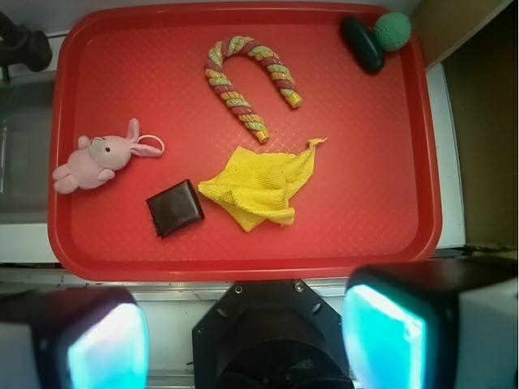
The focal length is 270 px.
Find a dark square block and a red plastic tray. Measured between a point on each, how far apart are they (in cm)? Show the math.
Dark square block: pixel (174, 209), depth ≈ 25.5 cm
Red plastic tray: pixel (422, 163), depth ≈ 27.9 cm
Offset in the image plane ≈ 26.2 cm
Depth offset = 27.9 - 25.5 = 2.4 cm
Distance = √(offset in the image plane² + depth offset²) = √(26.2² + 2.4²) = 26.3 cm
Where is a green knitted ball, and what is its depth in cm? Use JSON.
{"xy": [392, 30], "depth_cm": 27.2}
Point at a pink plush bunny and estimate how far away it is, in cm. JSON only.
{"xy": [101, 156], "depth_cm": 24.7}
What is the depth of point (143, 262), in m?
0.267
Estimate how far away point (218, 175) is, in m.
0.274
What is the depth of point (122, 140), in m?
0.260
